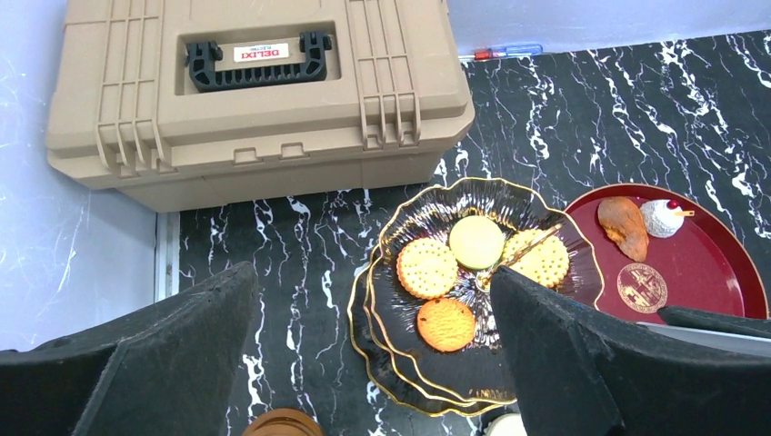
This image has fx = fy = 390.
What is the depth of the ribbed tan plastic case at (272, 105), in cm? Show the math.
Real size ≈ 42.1 cm
Opposite edges: (52, 105), (472, 105)
Apparent size = 472 - 52 = 420 px
Distance from the camera = focal length * real size / apparent size = 390 * 42.1 / 420 = 39.1 cm
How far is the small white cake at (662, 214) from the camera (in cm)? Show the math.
Real size ≈ 5.3 cm
Opposite edges: (658, 200), (669, 236)
Apparent size = sqrt((669 - 658)^2 + (236 - 200)^2) = 38 px
Distance from the camera = focal length * real size / apparent size = 390 * 5.3 / 38 = 54.4 cm
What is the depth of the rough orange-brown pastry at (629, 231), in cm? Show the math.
Real size ≈ 9.8 cm
Opposite edges: (608, 198), (645, 257)
Apparent size = sqrt((645 - 608)^2 + (257 - 198)^2) = 70 px
Distance from the camera = focal length * real size / apparent size = 390 * 9.8 / 70 = 54.6 cm
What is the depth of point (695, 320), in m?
0.232
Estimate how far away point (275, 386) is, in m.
0.503
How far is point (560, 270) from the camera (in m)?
0.296
